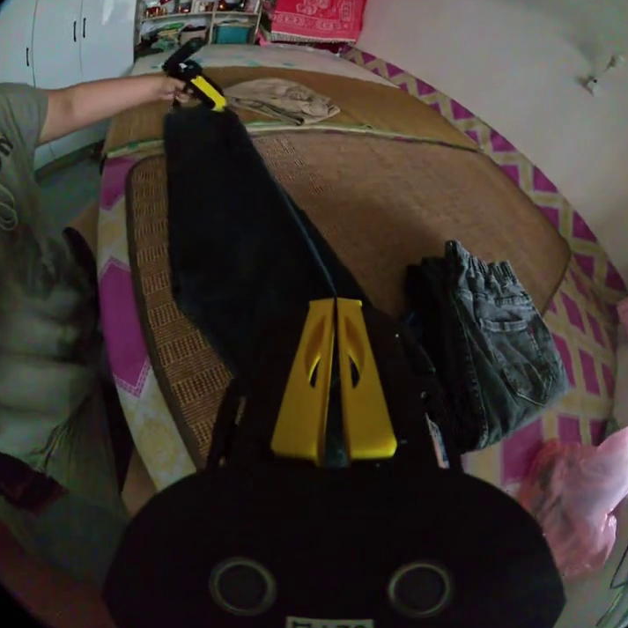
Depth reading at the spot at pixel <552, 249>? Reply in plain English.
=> About 83.2 centimeters.
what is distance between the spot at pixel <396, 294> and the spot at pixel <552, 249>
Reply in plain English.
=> Just about 107.6 centimeters.
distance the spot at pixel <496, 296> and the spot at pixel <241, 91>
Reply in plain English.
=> approx 103.1 centimeters
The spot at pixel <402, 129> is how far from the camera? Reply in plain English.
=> The camera is 90.6 centimeters from the spot at pixel <402, 129>.
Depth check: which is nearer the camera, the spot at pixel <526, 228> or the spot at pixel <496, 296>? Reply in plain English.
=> The spot at pixel <496, 296>, I think.
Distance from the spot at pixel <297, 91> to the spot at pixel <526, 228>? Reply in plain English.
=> 113.6 centimeters
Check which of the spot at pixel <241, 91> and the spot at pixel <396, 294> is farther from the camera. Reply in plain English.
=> Probably the spot at pixel <241, 91>.
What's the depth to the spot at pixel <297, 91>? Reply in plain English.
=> The camera is 73.9 centimeters from the spot at pixel <297, 91>.
